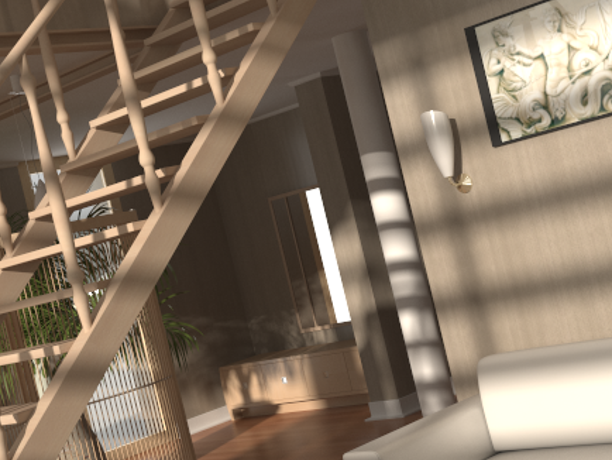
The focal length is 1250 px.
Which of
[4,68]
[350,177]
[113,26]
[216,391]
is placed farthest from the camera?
[216,391]

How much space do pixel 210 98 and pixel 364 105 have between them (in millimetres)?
1709

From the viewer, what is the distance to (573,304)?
4.90 meters

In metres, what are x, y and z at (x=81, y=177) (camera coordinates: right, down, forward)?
(-0.95, -0.22, 5.27)

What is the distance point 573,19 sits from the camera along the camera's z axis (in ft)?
15.4

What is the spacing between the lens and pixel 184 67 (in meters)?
5.42

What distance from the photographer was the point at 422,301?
705 centimetres

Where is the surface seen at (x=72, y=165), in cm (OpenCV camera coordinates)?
(-96, -26, 513)

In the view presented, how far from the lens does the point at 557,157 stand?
4849 millimetres

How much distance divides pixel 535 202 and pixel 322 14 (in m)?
1.86

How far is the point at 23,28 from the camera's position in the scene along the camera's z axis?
5363mm

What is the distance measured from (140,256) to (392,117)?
1.56 metres

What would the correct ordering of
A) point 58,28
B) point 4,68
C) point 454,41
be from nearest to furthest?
point 4,68, point 454,41, point 58,28

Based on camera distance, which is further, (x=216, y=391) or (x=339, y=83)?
(x=216, y=391)

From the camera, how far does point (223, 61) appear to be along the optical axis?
7.01 m

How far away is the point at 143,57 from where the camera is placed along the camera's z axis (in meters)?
5.66

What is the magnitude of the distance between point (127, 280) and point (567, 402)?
5.25 feet

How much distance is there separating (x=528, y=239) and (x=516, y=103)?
539 millimetres

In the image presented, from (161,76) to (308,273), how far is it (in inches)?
193

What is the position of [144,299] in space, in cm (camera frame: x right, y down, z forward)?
(-54, 23, 419)

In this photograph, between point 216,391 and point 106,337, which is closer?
point 106,337

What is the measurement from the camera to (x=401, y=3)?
522cm

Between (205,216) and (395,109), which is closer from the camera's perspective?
(395,109)
